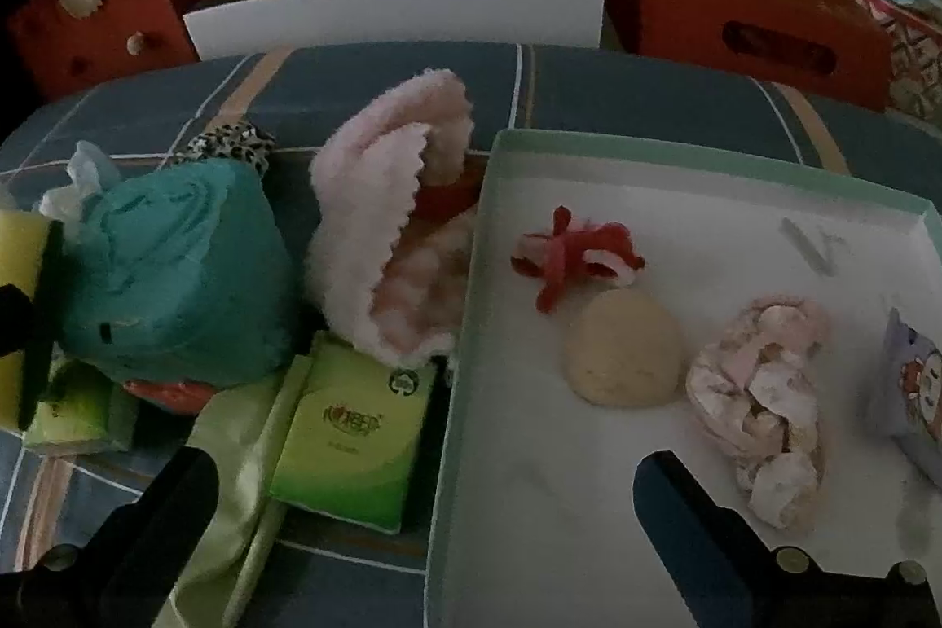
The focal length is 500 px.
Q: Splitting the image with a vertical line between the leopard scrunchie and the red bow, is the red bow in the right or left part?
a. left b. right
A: b
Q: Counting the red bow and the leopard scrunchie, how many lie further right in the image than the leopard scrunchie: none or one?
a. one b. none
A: a
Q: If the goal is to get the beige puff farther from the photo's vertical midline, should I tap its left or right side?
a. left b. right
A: a
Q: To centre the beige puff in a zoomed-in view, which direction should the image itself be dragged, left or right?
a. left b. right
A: a
